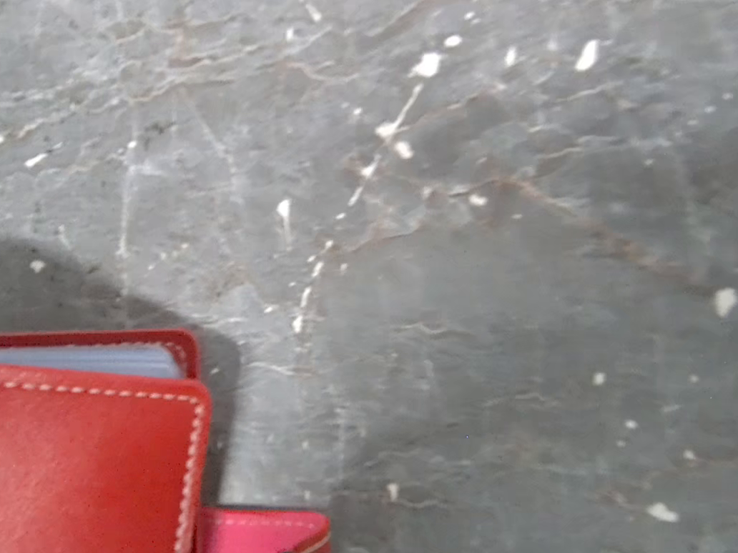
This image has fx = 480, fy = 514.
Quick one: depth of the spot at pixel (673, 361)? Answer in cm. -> 12.1 centimeters
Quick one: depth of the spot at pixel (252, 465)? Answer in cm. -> 11.4 centimeters
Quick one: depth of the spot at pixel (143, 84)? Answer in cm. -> 11.9 centimeters
